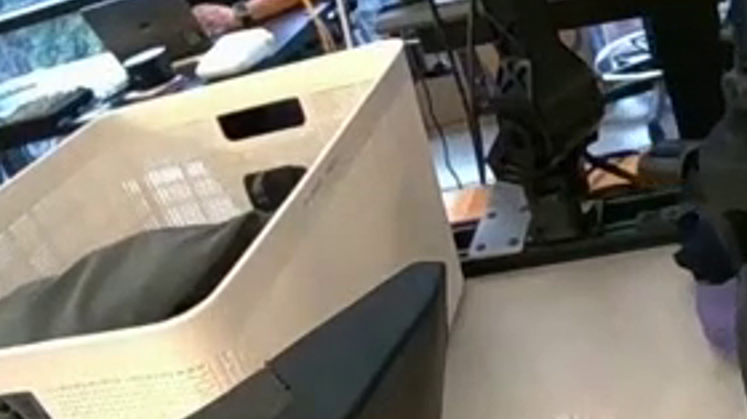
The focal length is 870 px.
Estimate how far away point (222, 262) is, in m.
0.447
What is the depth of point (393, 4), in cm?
111.8
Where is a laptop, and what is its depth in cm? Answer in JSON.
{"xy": [140, 22], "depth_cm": 232.8}
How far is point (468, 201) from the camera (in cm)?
86.1
